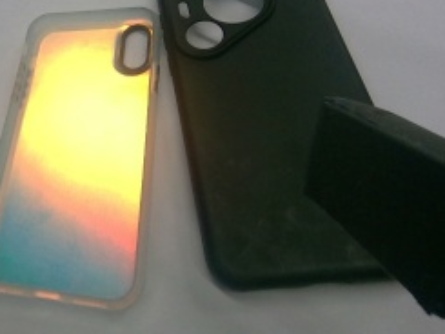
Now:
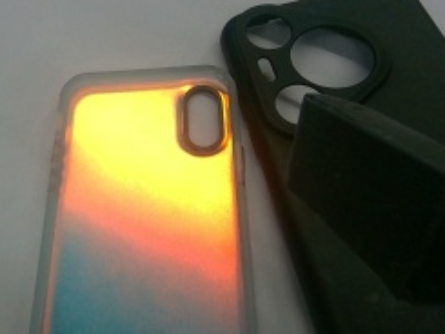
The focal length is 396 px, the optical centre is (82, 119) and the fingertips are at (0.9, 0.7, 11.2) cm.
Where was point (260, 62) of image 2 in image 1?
[180, 5]
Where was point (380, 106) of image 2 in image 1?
[261, 35]
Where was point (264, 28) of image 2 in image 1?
out of view
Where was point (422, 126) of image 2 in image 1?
[286, 50]
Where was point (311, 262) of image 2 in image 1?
[192, 141]
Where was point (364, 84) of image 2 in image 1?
[252, 21]
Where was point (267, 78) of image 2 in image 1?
[183, 16]
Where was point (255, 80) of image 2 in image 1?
[173, 18]
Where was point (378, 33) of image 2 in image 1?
out of view
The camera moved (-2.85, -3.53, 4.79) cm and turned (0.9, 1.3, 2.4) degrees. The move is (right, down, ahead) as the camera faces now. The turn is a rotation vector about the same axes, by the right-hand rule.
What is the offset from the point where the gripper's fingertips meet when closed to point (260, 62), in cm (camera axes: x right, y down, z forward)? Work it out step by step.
In image 1: (180, 5)
Lens distortion: small
Corrected for the turn = (180, 5) rotated by (-0.9, -1.3, -2.4) degrees = (165, 9)
Parallax in x = 165 - 260 = -95 px
Pixels from centre = 165 - 82 = 83 px
Depth = (focal length * move right - pixels from centre * move ahead) / parallax = (396 * (-2.85) - 83 * 4.79) / (-95) = (-1128.6 - 397.57) / (-95) = -1526.17 / (-95) = 16.1 cm
Right of the camera = (x - centre x) * depth / focal length = (260 - 82) * 16.1 / 396 = 7.2 cm
Down from the camera = (y - centre y) * depth / focal length = (62 - 119) * 16.1 / 396 = -2.3 cm
Offset = (right, down, depth) - fingertips = (7.2, -2.3, 16.1) - (0.9, 0.7, 11.2) = (6.3, -3.0, 4.9) cm
Between the fingers? no
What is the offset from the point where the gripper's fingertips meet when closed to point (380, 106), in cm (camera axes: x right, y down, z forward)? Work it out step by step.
In image 1: (261, 35)
Lens distortion: small
Corrected for the turn = (261, 35) rotated by (-0.9, -1.3, -2.4) degrees = (246, 35)
Parallax in x = 246 - 380 = -134 px
Pixels from centre = 246 - 82 = 164 px
Depth = (focal length * move right - pixels from centre * move ahead) / parallax = (396 * (-2.85) - 164 * 4.79) / (-134) = (-1128.6 - 785.56) / (-134) = -1914.16 / (-134) = 14.3 cm
Right of the camera = (x - centre x) * depth / focal length = (380 - 82) * 14.3 / 396 = 10.8 cm
Down from the camera = (y - centre y) * depth / focal length = (106 - 119) * 14.3 / 396 = -0.5 cm
Offset = (right, down, depth) - fingertips = (10.8, -0.5, 14.3) - (0.9, 0.7, 11.2) = (9.9, -1.2, 3.1) cm
Between the fingers? no
